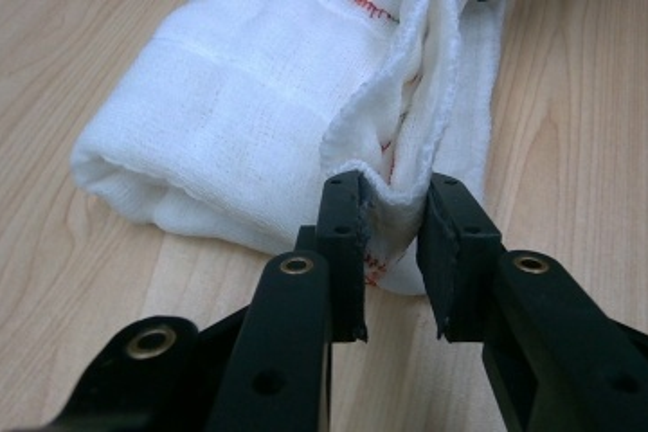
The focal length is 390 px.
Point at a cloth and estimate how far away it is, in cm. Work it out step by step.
Position in the image: (274, 94)
Edges: (101, 108), (486, 150)
Apparent size = sqrt((486 - 101)^2 + (150 - 108)^2) = 387 px
Physical size: about 12.5 cm
Distance = focal length * physical size / apparent size = 390 * 12.5 / 387 = 12.6 cm
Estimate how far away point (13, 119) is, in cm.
16.4
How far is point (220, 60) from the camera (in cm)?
12.5
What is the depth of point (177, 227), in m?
0.132
